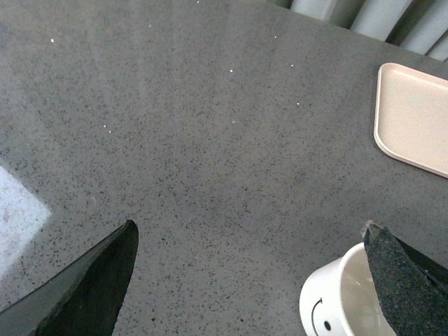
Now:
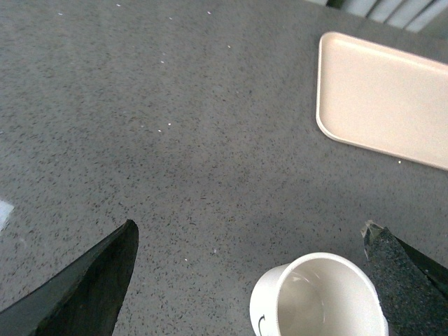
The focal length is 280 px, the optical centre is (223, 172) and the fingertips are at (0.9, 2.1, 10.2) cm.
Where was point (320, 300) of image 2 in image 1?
[372, 305]
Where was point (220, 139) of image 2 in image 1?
[279, 141]
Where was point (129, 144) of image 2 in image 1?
[195, 133]
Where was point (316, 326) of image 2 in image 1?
[372, 330]
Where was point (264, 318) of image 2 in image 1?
[321, 301]
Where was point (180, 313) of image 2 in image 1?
[228, 293]
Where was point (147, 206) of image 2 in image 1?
[206, 189]
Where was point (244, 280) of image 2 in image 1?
[294, 274]
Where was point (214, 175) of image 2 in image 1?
[271, 171]
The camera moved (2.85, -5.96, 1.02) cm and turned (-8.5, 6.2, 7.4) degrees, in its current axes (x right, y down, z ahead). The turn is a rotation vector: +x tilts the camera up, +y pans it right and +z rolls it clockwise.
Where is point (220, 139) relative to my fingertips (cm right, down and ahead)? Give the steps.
Same point in image 1: (279, 141)
Lens distortion: small
With the camera's turn undone = (279, 141) rotated by (8.5, -6.2, -7.4) degrees = (242, 94)
Shift in y = 94 - 139 = -45 px
Pixels from centre = 94 - 172 = -78 px
Depth = (focal length * move down - pixels from centre * move ahead) / shift = (280 * (-5.96) - (-78) * 1.02) / (-45) = (-1668.8 - (-79.56)) / (-45) = -1589.24 / (-45) = 35.3 cm
Right of the camera = (x - centre x) * depth / focal length = (220 - 223) * 35.3 / 280 = -0.4 cm
Down from the camera = (y - centre y) * depth / focal length = (139 - 172) * 35.3 / 280 = -4.2 cm
Offset = (right, down, depth) - fingertips = (-0.4, -4.2, 35.3) - (0.9, 2.1, 10.2) = (-1.3, -6.3, 25.1) cm
Between the fingers? no
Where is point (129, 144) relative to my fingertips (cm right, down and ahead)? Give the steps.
Same point in image 1: (195, 133)
Lens distortion: small
With the camera's turn undone = (195, 133) rotated by (8.5, -6.2, -7.4) degrees = (155, 95)
Shift in y = 95 - 144 = -49 px
Pixels from centre = 95 - 172 = -77 px
Depth = (focal length * move down - pixels from centre * move ahead) / shift = (280 * (-5.96) - (-77) * 1.02) / (-49) = (-1668.8 - (-78.54)) / (-49) = -1590.26 / (-49) = 32.5 cm
Right of the camera = (x - centre x) * depth / focal length = (129 - 223) * 32.5 / 280 = -10.9 cm
Down from the camera = (y - centre y) * depth / focal length = (144 - 172) * 32.5 / 280 = -3.2 cm
Offset = (right, down, depth) - fingertips = (-10.9, -3.2, 32.5) - (0.9, 2.1, 10.2) = (-11.8, -5.3, 22.3) cm
Between the fingers? no
